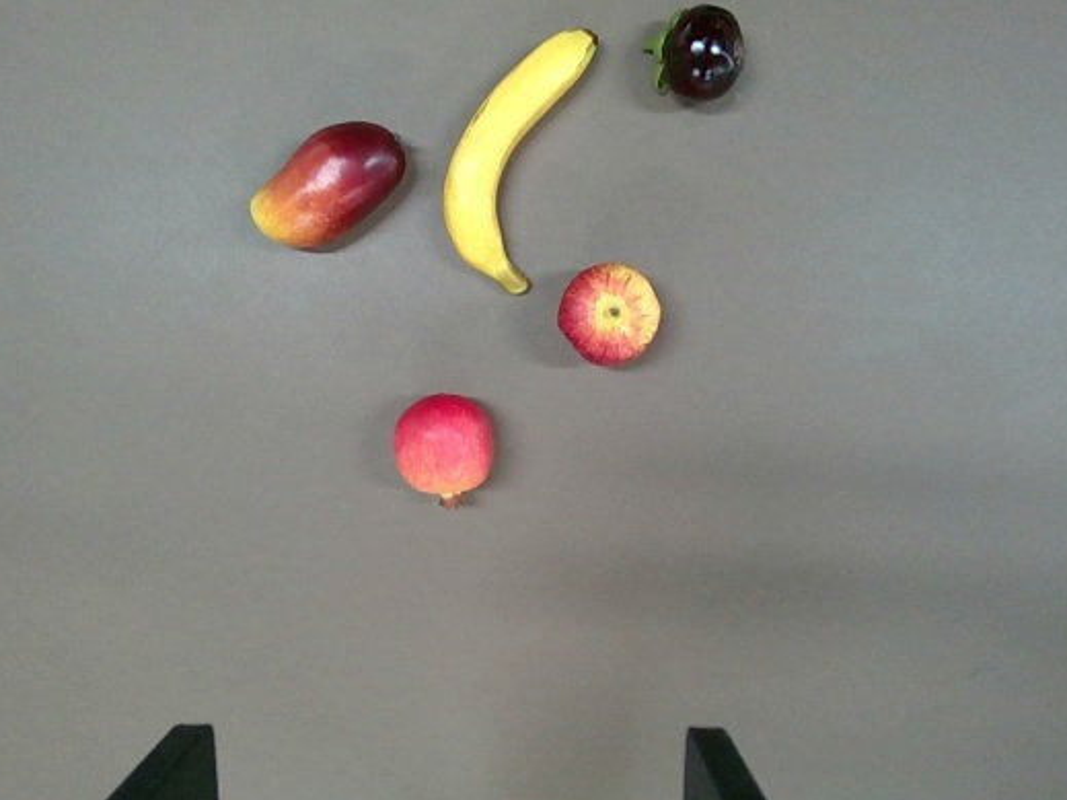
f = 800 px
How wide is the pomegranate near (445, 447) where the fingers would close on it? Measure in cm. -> 7.7 centimetres
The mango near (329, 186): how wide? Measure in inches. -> 2.6 inches
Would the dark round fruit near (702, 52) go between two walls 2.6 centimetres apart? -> No
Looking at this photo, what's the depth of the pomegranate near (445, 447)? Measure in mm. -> 583 millimetres
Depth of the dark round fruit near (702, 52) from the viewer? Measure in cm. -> 54.4 centimetres
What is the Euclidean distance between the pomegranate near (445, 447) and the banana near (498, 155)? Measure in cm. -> 21.5 centimetres
